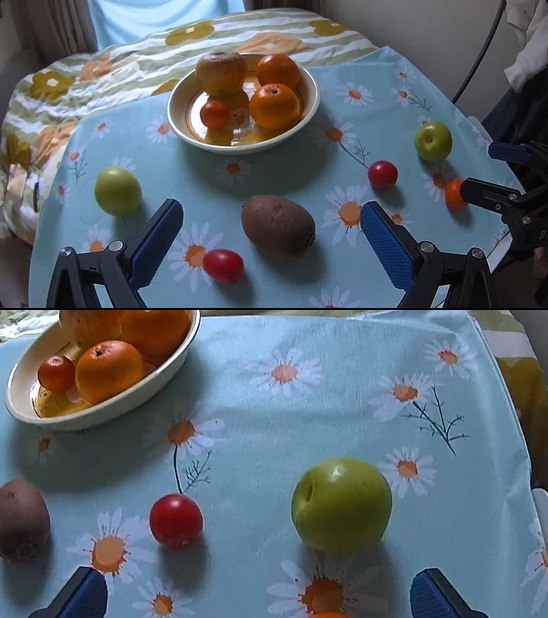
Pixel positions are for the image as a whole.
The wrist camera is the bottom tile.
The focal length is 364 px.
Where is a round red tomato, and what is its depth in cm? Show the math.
Position in the image: (176, 519)
Opposite edges: (167, 494), (184, 546)
Apparent span = √((184 - 167)² + (546 - 494)²) = 55 px
Physical span ≈ 3.1 cm
Distance = focal length · physical span / apparent span = 364 · 3.1 / 55 = 20.5 cm
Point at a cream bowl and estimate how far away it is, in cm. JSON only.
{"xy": [18, 396], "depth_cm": 28.8}
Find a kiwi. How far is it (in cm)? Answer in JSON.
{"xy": [19, 519], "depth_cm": 19.8}
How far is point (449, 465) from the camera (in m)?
0.225
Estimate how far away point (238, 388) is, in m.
0.287
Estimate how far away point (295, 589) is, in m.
0.192
